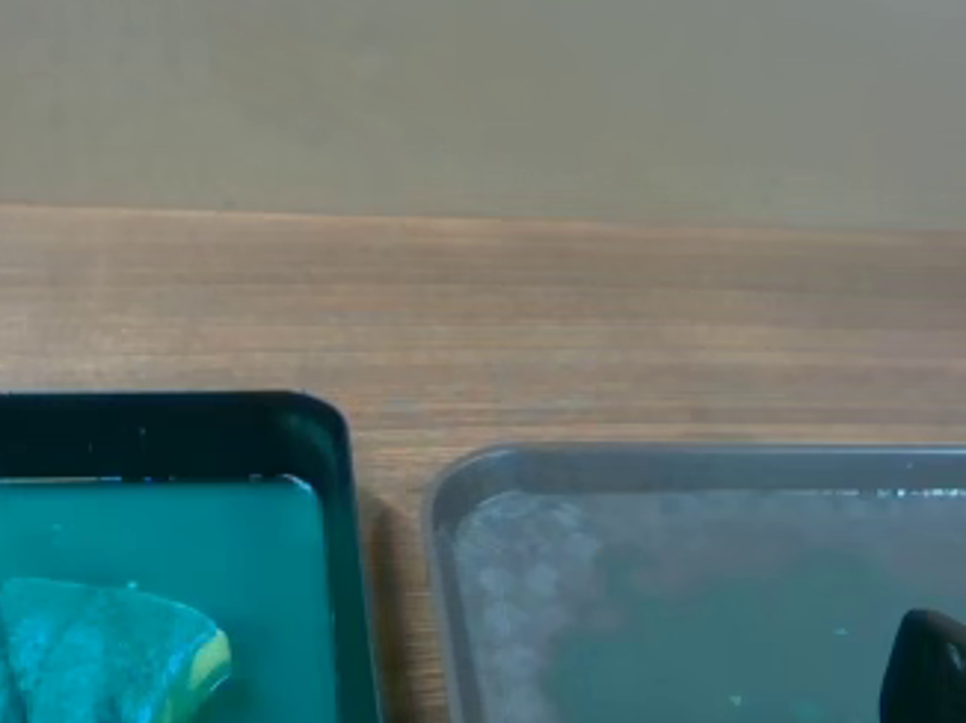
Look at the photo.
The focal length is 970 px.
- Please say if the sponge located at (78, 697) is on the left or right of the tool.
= left
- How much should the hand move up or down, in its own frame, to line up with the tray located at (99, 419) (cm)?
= 11.5 down
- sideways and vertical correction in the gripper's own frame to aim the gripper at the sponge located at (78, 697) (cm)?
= 8.6 to the left and 12.6 down
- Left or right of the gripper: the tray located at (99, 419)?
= left
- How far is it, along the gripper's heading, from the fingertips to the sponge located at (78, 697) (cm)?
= 11.1
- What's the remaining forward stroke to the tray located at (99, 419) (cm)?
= 23.2
